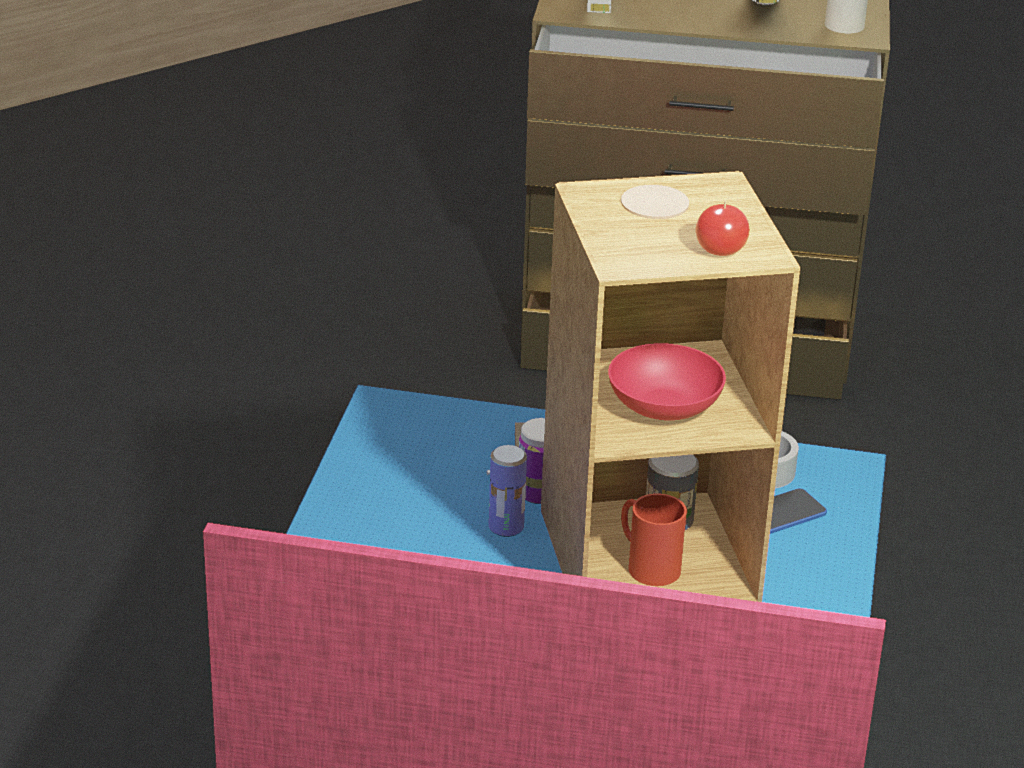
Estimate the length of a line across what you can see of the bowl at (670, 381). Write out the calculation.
Real size ≈ 15.8 cm
Edges: (610, 381), (724, 381)
Size in pixels = 724 − 610 = 114 px
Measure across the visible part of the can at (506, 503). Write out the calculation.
Real size ≈ 14.1 cm
Edges: (506, 536), (508, 445)
Size in pixels = √((508 − 506)² + (536 − 445)²) = 91 px
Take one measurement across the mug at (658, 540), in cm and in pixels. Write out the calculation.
Real size ≈ 7.7 cm
Edges: (629, 540), (683, 540)
Size in pixels = 683 − 629 = 54 px
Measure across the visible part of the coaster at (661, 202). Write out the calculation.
Real size ≈ 9.1 cm
Edges: (621, 202), (688, 202)
Size in pixels = 688 − 621 = 67 px
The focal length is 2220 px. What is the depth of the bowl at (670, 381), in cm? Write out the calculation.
Distance = focal length × real size / size in pixels = 2220 × 15.8 / 114 = 307.7 cm
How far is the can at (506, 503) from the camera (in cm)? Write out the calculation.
Distance = focal length × real size / size in pixels = 2220 × 14.1 / 91 = 344.0 cm
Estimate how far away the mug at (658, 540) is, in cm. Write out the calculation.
Distance = focal length × real size / size in pixels = 2220 × 7.7 / 54 = 316.6 cm
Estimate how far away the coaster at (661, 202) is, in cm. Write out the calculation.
Distance = focal length × real size / size in pixels = 2220 × 9.1 / 67 = 301.5 cm
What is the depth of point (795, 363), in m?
5.109
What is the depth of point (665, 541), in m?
3.148
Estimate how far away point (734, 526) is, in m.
3.254
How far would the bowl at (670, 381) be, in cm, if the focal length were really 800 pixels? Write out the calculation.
Distance = focal length × real size / size in pixels = 800 × 15.8 / 114 = 110.9 cm
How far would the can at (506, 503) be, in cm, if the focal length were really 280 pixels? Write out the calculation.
Distance = focal length × real size / size in pixels = 280 × 14.1 / 91 = 43.4 cm
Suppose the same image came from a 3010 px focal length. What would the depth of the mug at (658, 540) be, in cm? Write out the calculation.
Distance = focal length × real size / size in pixels = 3010 × 7.7 / 54 = 429.2 cm
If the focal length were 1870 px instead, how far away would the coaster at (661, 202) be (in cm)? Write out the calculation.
Distance = focal length × real size / size in pixels = 1870 × 9.1 / 67 = 254.0 cm
